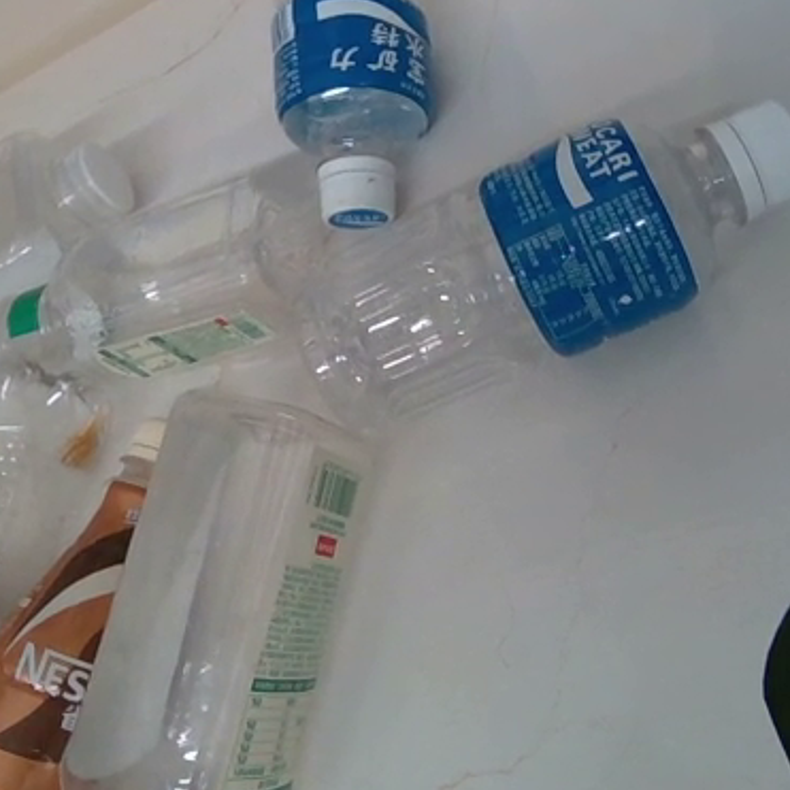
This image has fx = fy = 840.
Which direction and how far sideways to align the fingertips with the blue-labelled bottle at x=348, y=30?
Left: 0.4 cm
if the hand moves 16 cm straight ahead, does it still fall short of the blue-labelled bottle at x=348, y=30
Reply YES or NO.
YES
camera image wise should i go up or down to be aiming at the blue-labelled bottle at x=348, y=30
Up
